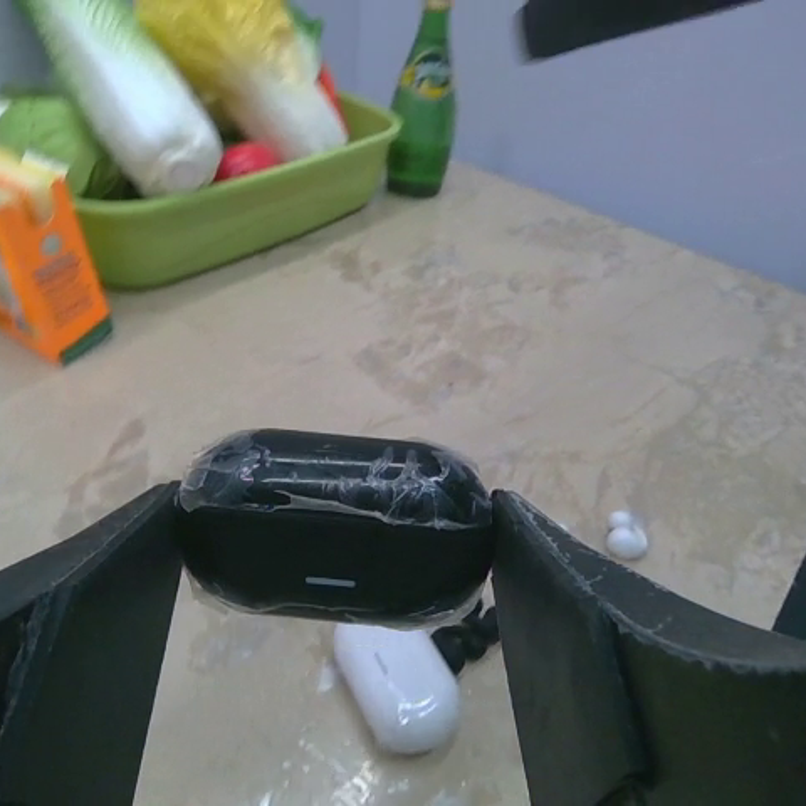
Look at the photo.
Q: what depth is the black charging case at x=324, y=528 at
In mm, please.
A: 128 mm
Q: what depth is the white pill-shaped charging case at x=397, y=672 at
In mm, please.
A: 263 mm
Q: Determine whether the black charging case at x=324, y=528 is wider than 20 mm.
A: yes
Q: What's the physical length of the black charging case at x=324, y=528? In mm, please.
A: 63 mm
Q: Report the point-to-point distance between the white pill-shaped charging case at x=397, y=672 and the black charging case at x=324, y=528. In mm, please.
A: 160 mm
